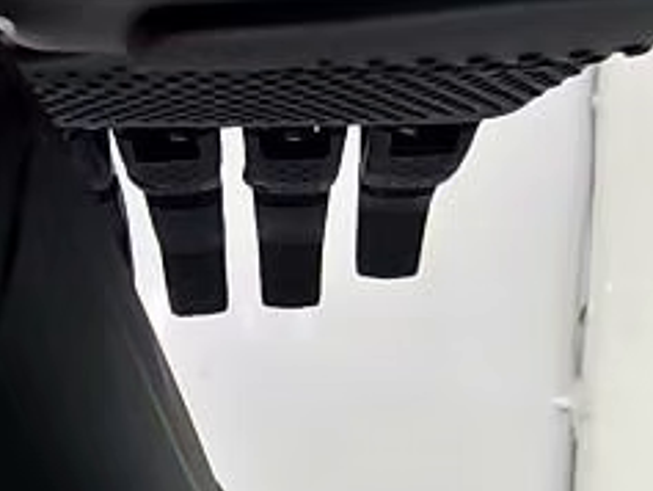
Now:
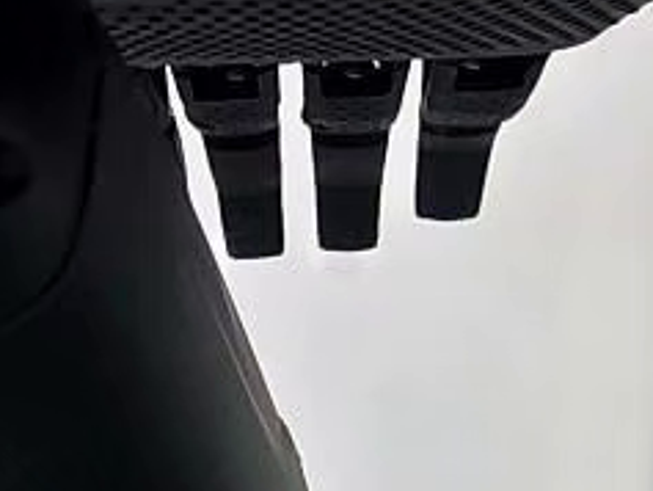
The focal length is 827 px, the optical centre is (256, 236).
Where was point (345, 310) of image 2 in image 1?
[292, 346]
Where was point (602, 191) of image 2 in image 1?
[510, 244]
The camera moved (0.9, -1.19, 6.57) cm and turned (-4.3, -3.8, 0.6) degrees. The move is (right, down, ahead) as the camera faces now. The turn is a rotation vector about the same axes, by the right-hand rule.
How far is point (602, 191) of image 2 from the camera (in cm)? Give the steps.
Same point in image 1: (510, 244)
Lens distortion: small
Without the rotation = (510, 244) rotated by (4.3, 3.8, -0.6) degrees = (572, 178)
Parallax in x = 572 − 602 = -30 px
Pixels from centre = 572 − 256 = 316 px
Depth = (focal length × move right − pixels from centre × move ahead) ÷ parallax = (827 × 0.9 − 316 × 6.57) ÷ (-30) = (744.3 − 2076.12) ÷ (-30) = -1331.82 ÷ (-30) = 44.4 cm
